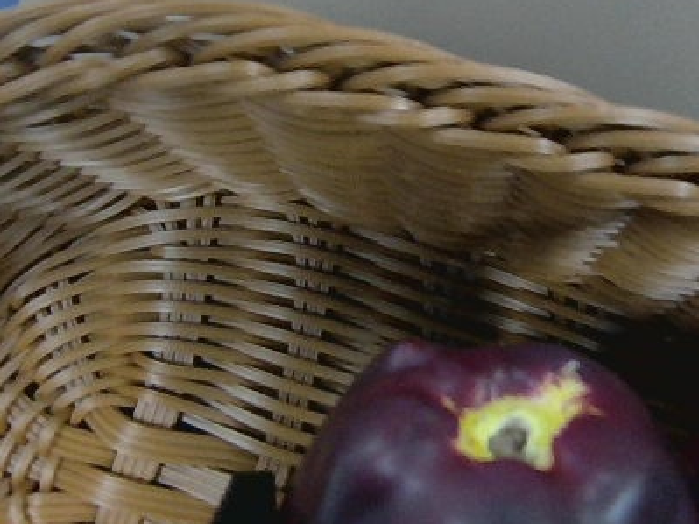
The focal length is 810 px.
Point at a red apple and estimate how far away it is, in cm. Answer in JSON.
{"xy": [482, 484], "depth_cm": 12.7}
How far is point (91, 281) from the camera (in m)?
0.201
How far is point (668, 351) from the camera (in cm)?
19.8
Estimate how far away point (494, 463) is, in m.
0.129
